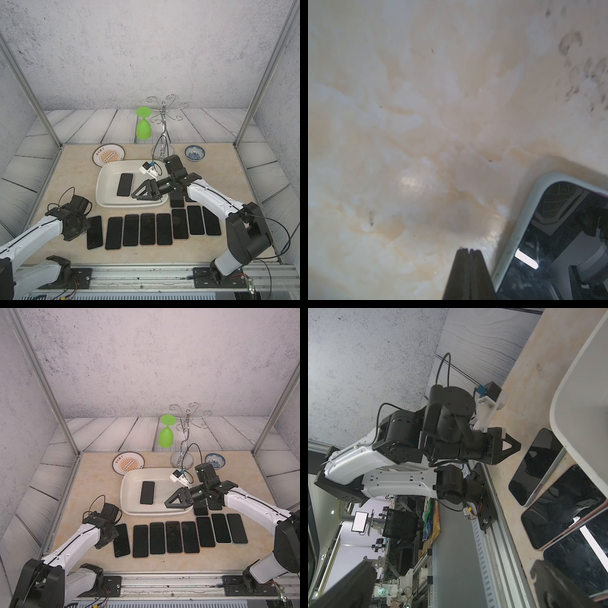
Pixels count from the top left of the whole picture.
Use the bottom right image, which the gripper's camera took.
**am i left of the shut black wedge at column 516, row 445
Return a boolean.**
True

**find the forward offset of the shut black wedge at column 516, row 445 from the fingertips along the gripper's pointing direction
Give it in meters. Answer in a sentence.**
In the pointing direction, the distance still to close between the jaws and the shut black wedge at column 516, row 445 is 0.270 meters.

